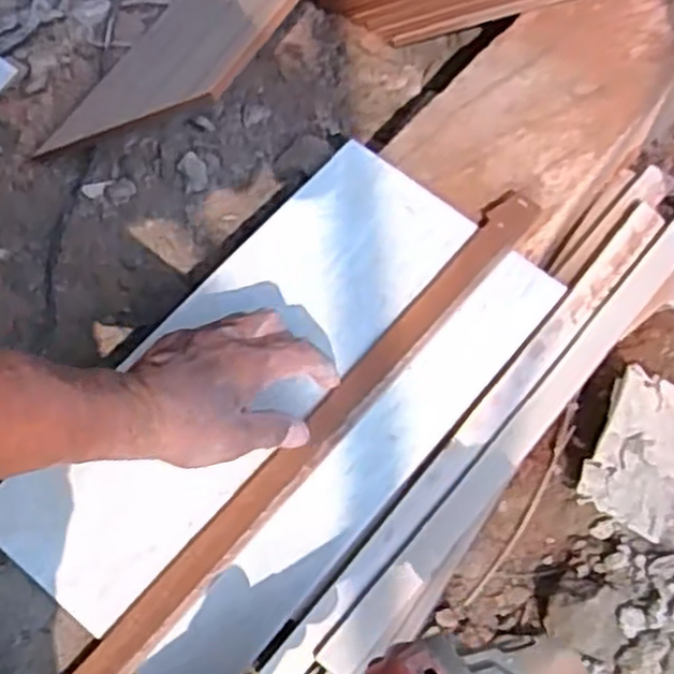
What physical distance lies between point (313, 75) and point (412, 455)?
44.8 cm

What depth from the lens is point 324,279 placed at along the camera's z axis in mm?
600

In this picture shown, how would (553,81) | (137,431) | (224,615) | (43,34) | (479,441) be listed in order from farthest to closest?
(43,34)
(553,81)
(479,441)
(224,615)
(137,431)

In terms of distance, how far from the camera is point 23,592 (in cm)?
47.8

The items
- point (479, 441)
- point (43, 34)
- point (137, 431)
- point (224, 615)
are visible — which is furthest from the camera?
point (43, 34)

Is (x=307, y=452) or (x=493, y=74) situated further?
(x=493, y=74)

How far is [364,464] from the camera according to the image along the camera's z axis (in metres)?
0.54

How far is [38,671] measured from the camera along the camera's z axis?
18.02 inches

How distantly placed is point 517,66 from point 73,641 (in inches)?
22.21

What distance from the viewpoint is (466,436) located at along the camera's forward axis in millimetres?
636

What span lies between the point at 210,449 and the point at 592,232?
0.43 metres

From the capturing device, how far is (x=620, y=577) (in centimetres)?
60.2

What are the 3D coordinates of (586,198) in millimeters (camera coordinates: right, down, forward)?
(213, -116, 765)

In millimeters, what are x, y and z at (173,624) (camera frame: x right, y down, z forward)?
(-99, 175, 471)

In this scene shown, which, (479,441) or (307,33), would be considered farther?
(307,33)

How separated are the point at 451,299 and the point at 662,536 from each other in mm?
239

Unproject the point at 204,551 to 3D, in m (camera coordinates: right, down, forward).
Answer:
(-0.083, 0.134, 0.492)

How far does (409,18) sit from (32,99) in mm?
368

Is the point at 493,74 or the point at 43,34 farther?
the point at 43,34

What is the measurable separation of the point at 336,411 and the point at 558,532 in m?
0.22

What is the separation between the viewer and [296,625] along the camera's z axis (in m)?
0.56

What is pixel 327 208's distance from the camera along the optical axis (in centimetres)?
62.5

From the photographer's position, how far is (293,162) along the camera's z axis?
0.77m
